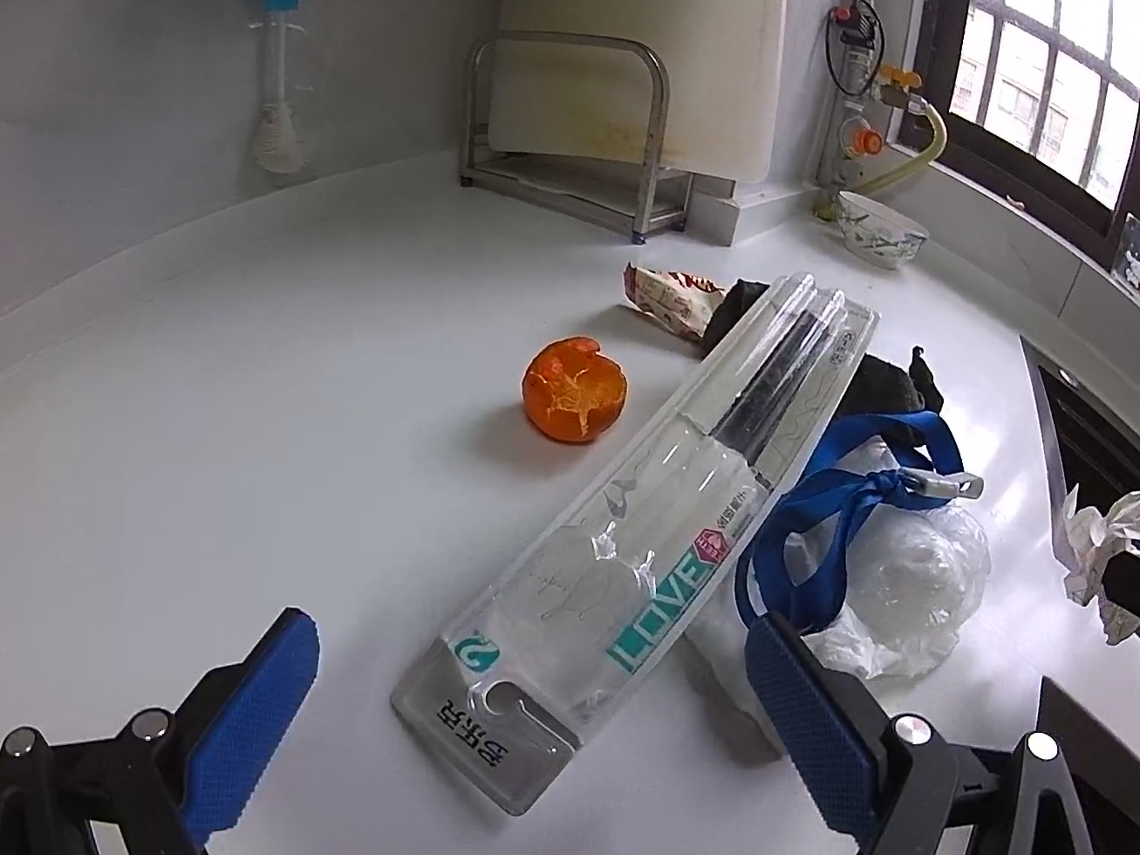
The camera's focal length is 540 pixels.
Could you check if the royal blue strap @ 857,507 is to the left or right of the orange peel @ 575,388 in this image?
right

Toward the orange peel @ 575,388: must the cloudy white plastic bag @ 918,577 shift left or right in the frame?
left

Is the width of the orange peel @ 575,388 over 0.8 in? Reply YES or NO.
YES

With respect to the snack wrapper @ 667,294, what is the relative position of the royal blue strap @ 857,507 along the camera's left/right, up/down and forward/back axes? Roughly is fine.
1 in right; 4 in down; 5 in back

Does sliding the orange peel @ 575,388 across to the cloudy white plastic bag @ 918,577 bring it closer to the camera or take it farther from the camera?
closer

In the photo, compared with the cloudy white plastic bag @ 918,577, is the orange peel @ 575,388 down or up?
up

